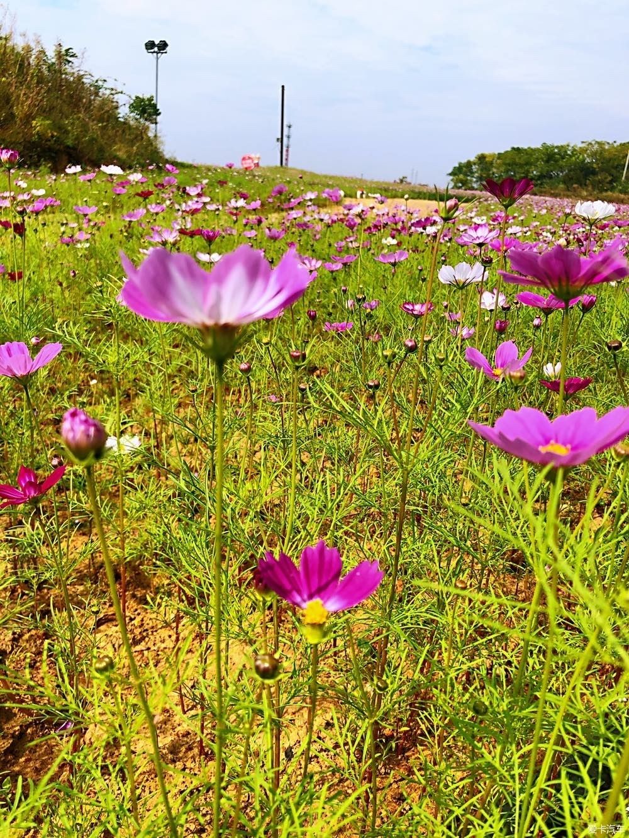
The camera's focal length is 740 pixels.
Query: What's the physical length of the dark pink cosmos flower @ 212,288? Round it. Tell me briefly.
Result: That's around 7 cm.
Query: width check, the cosmos flower bud @ 83,436 vs 3.6 cm: is it wider
(yes/no)
Result: No
Query: Give the depth of the cosmos flower bud @ 83,436 relative to the camera. Round it. Tell me briefly.
Result: Somewhere near 27 cm.
